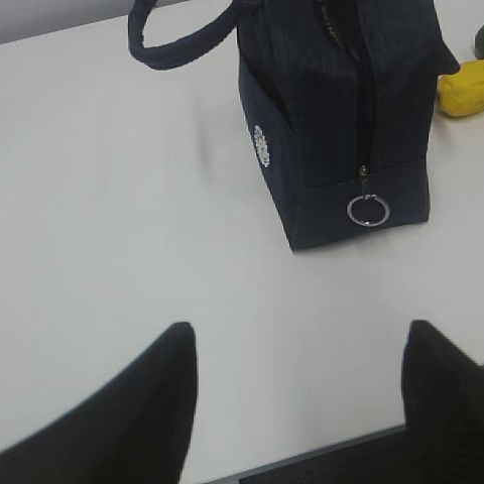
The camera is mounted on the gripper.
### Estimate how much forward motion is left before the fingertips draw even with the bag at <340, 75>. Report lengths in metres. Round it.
0.21 metres

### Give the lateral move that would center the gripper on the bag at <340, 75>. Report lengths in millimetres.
Right by 27 millimetres

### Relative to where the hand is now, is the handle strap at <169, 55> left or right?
Left

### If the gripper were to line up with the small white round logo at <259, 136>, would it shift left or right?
Left

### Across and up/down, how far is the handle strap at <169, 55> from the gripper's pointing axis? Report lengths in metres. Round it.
Left by 0.08 metres; up by 0.06 metres

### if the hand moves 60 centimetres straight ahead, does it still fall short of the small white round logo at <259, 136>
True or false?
False

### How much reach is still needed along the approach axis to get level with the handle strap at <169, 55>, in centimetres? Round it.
25 centimetres

